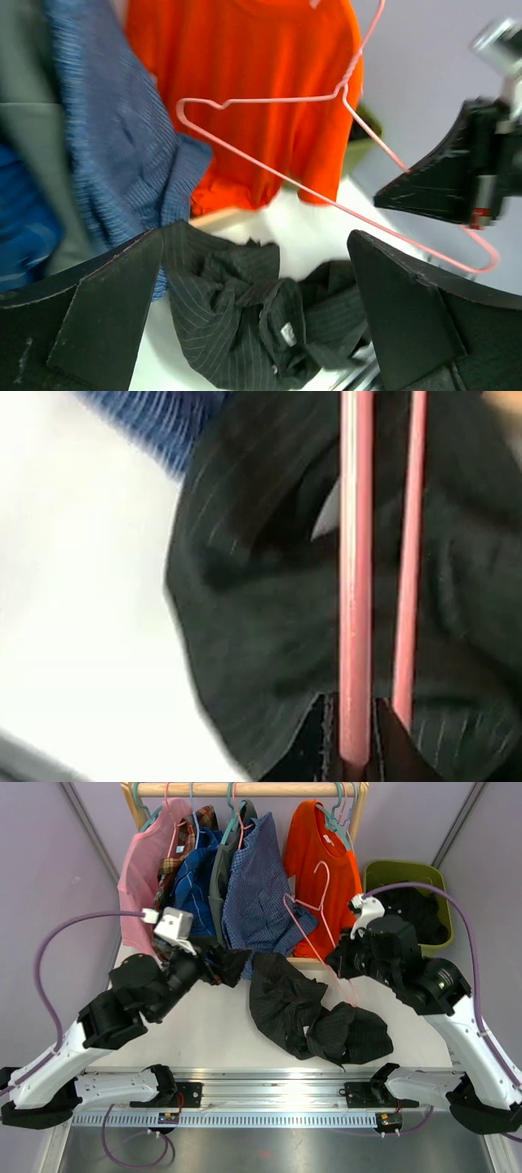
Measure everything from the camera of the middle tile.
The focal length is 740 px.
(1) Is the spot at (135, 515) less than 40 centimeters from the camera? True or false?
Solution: False
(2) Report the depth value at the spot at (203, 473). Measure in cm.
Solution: About 36.8 centimeters.
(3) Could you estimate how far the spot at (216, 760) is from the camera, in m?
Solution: Somewhere near 0.532 meters.
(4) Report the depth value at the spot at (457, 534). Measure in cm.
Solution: Looks like 40.5 centimeters.
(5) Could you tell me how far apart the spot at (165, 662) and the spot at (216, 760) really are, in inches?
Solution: That's roughly 3.3 inches.
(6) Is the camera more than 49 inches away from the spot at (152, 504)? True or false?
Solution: False
